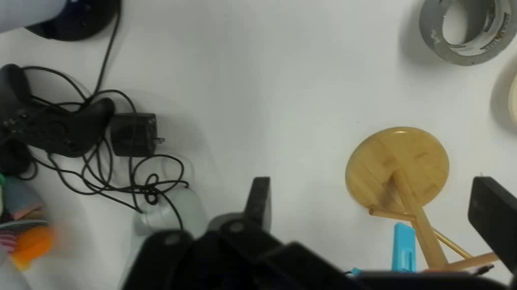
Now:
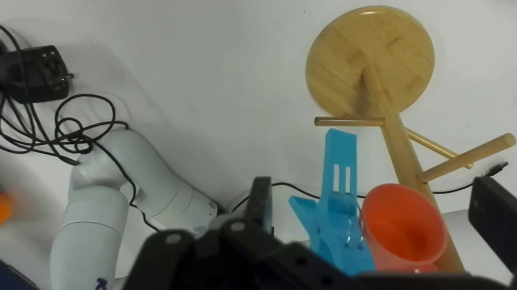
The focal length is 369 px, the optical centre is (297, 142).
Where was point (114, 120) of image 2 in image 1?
[180, 179]
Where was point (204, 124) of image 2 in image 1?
hidden
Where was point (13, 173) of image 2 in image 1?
[66, 210]
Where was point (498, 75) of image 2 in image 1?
hidden
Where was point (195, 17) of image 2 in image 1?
[273, 112]
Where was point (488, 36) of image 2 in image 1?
[490, 163]
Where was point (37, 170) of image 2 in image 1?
[89, 211]
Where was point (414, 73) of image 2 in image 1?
[431, 181]
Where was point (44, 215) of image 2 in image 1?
[76, 253]
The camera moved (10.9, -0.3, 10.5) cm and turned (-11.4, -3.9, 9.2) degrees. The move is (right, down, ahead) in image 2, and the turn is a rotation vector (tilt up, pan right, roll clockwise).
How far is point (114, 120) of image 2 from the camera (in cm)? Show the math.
Same point in image 1: (180, 179)
Lens distortion: small
Without the rotation = (180, 179) rotated by (11.4, 3.9, -9.2) degrees = (209, 121)
Shift in x = 209 − 114 = 95 px
Pixels from centre = 209 − 297 = -88 px
Depth = (focal length × move right − pixels from centre × move ahead) / shift = (369 × 10.9 − (-88) × 10.5) / 95 = (4022.1 − (-924)) / 95 = 4946.1 / 95 = 52.1 cm
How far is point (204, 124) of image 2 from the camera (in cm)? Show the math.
Same point in image 1: hidden, so can't triangulate
Depth ≈ 54.4 cm
